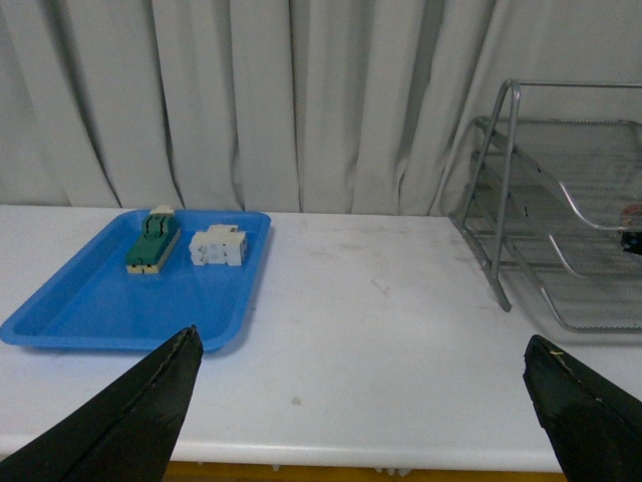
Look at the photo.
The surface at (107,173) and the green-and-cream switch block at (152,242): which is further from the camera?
surface at (107,173)

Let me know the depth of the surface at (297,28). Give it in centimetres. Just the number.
58.7

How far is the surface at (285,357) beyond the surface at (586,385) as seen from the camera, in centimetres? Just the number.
37.2

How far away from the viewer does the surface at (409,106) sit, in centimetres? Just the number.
64.8

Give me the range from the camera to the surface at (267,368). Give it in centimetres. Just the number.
43.6

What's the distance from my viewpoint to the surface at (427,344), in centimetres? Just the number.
47.3

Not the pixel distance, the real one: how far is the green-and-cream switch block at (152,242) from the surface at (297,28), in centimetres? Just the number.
38.5

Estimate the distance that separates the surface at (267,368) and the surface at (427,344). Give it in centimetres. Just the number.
18.9

